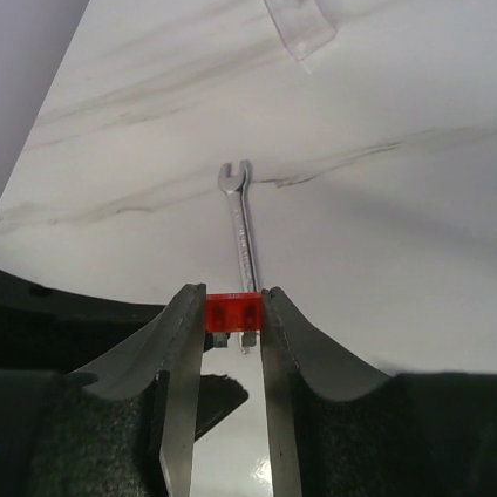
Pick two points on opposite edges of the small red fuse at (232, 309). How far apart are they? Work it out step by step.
Real size ≈ 1.2 cm
Edge pixels: (232, 293), (234, 331)
Size in pixels = √((234 - 232)² + (331 - 293)²) = 38 px
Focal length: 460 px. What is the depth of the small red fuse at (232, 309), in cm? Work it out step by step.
Depth = focal length × real size / size in pixels = 460 × 1.2 / 38 = 14.5 cm
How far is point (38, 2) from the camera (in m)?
0.563
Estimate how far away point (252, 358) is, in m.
0.334
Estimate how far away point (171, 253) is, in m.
0.401
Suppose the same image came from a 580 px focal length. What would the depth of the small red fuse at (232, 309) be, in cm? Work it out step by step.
Depth = focal length × real size / size in pixels = 580 × 1.2 / 38 = 18.3 cm
